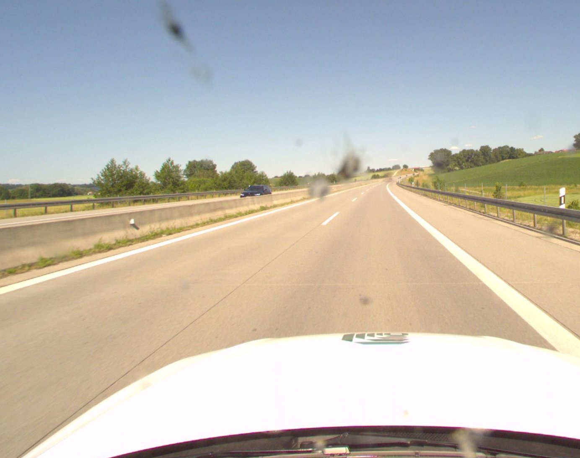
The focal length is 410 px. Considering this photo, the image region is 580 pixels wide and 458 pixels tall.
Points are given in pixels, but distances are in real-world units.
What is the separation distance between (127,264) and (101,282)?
1.34 m

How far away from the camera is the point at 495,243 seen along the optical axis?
9.13 meters

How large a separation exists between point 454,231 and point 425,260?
4668 millimetres

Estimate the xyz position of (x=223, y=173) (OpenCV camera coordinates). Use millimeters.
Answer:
(-10301, -9152, 69498)

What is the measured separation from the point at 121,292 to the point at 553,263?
7.09m

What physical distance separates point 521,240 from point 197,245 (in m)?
8.11

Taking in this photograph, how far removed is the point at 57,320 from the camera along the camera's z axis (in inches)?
214

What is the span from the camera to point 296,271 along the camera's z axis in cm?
726

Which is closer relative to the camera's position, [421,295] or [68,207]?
[421,295]

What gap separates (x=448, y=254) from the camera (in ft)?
26.3

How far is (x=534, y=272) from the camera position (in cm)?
618

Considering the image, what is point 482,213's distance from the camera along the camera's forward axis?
1731 centimetres

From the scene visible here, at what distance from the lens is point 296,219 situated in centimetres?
1722

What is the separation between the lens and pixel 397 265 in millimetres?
7253

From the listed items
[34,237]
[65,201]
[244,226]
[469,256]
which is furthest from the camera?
[65,201]

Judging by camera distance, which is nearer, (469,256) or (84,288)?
(84,288)

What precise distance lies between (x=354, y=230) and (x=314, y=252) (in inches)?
160

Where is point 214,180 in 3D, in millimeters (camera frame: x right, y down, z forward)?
(-11559, -8000, 69324)

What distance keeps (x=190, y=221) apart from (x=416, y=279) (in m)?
10.9

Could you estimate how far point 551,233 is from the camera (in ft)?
33.6

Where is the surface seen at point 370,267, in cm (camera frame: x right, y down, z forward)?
(145, 66, 716)

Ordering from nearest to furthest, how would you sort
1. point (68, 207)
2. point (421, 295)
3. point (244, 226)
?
point (421, 295) → point (244, 226) → point (68, 207)

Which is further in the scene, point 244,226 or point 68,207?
point 68,207
